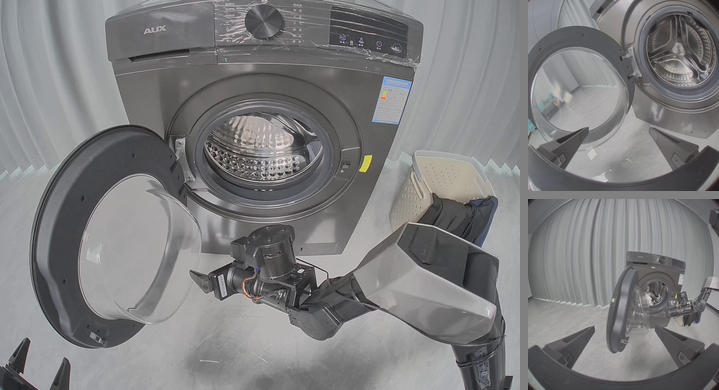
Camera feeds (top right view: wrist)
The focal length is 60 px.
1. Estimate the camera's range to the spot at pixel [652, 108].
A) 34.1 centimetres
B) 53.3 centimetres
A
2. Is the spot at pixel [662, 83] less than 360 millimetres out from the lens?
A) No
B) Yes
B
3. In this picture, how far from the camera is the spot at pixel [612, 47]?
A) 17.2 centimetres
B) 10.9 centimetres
A
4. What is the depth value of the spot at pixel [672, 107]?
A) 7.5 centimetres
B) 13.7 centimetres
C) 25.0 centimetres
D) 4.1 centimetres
C
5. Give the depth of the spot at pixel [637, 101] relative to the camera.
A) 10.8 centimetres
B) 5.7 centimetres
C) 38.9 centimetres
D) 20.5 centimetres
C
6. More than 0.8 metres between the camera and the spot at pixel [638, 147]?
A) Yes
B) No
B
